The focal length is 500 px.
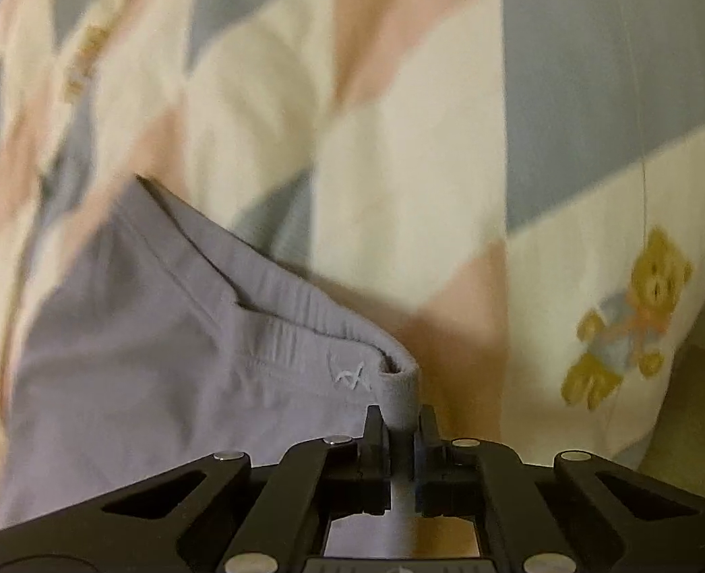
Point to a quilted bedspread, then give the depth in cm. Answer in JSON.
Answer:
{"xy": [406, 83], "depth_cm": 25.3}

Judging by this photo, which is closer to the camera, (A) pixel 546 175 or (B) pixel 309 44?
(A) pixel 546 175

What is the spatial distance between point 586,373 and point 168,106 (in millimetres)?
326

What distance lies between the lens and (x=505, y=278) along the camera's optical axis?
0.200 metres

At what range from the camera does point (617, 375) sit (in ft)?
0.625

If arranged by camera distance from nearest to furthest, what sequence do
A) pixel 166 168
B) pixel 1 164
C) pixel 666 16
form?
pixel 666 16, pixel 166 168, pixel 1 164

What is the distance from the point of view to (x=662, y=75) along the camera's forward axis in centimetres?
17.9

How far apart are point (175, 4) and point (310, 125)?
0.190 metres

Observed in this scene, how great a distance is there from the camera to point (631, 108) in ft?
0.597

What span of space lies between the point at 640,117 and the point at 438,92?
99 millimetres

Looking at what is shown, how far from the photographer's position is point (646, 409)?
198 mm

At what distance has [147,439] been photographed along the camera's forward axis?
275mm

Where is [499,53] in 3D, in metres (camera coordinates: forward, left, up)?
(0.212, -0.067, 0.111)

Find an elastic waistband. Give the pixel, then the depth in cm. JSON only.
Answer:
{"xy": [303, 350], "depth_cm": 24.2}

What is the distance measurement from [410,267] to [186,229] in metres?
0.145

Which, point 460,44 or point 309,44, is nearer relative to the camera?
point 460,44

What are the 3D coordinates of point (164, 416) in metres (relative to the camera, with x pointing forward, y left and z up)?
(0.271, 0.110, -0.074)

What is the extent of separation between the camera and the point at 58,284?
0.341 m

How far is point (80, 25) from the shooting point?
0.424 metres
